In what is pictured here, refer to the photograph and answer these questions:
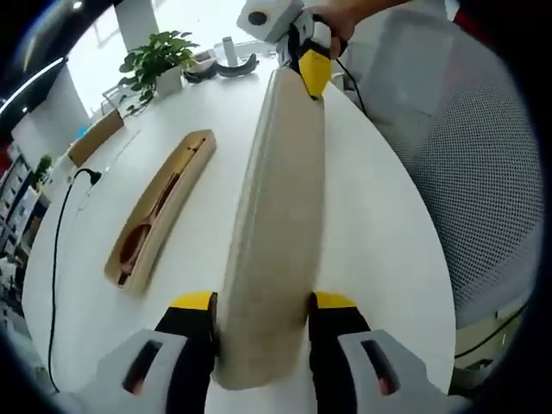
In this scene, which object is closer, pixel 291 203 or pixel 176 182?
pixel 291 203

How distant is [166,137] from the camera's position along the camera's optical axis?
1.025ft

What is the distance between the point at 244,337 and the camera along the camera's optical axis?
7.0cm

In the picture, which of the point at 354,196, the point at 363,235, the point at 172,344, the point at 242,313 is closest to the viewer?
the point at 172,344

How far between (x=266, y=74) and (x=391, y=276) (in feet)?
2.307

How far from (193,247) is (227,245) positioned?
33 mm

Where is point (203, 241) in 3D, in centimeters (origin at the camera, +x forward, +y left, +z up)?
(15.8, 6.0, -2.9)

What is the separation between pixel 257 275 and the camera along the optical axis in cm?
8.2

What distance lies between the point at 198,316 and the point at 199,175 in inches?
7.00

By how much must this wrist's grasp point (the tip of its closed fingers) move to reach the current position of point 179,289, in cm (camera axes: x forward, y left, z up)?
(0.7, 7.4, -1.8)

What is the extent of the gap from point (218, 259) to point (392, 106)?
1.147 ft

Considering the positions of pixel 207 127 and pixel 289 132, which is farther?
pixel 207 127

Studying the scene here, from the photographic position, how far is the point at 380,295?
0.109m

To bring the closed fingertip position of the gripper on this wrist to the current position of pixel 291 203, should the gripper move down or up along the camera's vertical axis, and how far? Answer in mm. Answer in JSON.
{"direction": "up", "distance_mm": 54}

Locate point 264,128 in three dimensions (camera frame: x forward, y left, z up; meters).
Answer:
(0.101, 0.003, 0.048)

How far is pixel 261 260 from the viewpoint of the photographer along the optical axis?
85 mm

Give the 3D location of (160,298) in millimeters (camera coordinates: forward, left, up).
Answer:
(127, 97, -79)

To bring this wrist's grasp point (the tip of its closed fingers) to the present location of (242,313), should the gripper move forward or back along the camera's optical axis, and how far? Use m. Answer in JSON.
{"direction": "back", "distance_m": 0.050}

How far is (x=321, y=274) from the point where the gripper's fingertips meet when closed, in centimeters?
4.1

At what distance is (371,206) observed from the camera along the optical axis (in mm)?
157

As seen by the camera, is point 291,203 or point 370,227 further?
point 370,227

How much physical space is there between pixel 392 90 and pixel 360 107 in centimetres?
9.2

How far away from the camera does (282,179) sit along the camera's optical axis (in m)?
0.099

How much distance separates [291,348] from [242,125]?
302 millimetres

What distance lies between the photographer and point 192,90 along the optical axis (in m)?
0.578

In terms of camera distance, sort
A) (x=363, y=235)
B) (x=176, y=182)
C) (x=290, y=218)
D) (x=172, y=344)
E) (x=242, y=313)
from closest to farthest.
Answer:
(x=172, y=344)
(x=242, y=313)
(x=290, y=218)
(x=363, y=235)
(x=176, y=182)

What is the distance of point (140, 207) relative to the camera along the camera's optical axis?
0.170 m
